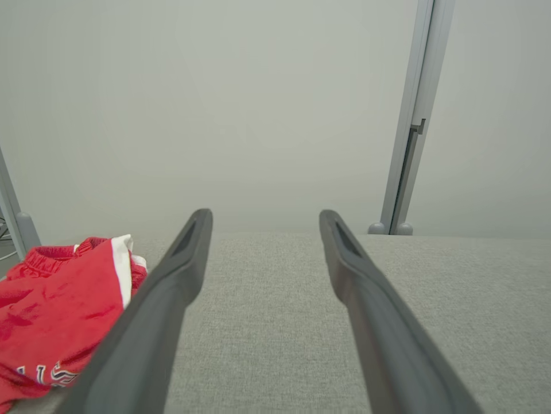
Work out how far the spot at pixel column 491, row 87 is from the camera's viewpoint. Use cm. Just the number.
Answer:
57.7
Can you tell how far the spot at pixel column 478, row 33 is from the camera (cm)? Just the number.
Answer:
53.6
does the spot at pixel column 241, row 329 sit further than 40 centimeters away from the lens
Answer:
Nope.
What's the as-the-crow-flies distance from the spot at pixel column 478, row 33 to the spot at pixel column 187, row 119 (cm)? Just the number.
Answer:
63.5
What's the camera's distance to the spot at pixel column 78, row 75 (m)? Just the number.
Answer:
0.608
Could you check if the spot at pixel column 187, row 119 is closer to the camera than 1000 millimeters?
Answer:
Yep.
